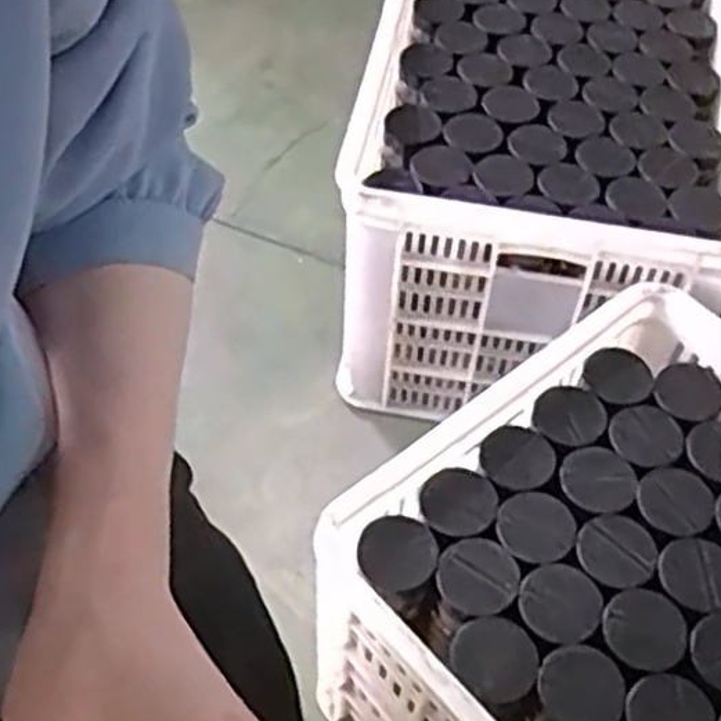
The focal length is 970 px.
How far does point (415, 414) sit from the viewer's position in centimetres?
117.8

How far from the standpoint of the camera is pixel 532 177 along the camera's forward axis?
1005mm

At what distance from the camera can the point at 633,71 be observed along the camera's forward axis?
3.661 feet

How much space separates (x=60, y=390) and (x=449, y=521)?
0.436 metres

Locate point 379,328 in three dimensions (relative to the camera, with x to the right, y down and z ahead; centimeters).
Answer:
(2.3, -3.6, 108.5)

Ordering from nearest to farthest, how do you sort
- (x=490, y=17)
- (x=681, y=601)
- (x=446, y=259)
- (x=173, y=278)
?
(x=173, y=278), (x=681, y=601), (x=446, y=259), (x=490, y=17)

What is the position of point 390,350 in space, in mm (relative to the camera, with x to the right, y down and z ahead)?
(36, -11, 1108)

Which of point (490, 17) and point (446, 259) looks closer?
point (446, 259)

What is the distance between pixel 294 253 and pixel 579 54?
0.466 m

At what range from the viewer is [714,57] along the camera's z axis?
1.159 m

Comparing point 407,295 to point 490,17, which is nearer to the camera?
point 407,295

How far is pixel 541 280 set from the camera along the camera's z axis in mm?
984

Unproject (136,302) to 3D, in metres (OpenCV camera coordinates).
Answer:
(-0.090, -0.024, 0.397)

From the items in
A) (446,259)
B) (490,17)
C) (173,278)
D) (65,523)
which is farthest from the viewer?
(490,17)

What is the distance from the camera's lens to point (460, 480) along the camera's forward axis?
78.5 cm

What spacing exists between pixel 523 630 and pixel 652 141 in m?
0.592

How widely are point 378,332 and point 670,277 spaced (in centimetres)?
33.0

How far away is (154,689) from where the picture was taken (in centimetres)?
30.1

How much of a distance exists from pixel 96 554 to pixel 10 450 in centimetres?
7.3

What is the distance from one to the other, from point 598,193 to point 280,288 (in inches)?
19.34

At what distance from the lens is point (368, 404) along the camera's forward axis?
46.78 inches

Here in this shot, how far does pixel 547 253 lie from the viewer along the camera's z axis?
937 mm
